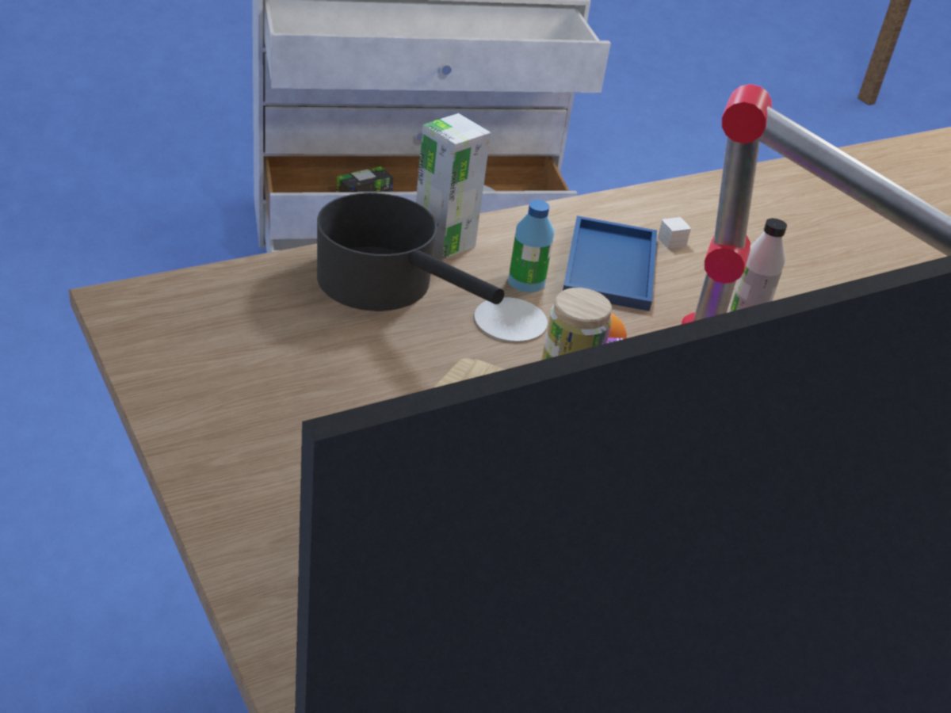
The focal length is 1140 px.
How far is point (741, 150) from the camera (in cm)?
142.6
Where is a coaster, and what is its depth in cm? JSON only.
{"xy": [511, 320], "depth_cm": 161.6}
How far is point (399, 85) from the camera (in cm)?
269.8
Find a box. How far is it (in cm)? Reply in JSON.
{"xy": [452, 181], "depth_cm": 164.6}
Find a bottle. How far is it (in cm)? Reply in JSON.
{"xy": [532, 249], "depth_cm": 163.9}
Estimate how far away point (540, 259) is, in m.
1.653
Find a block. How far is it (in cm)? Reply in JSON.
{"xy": [674, 233], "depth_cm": 181.0}
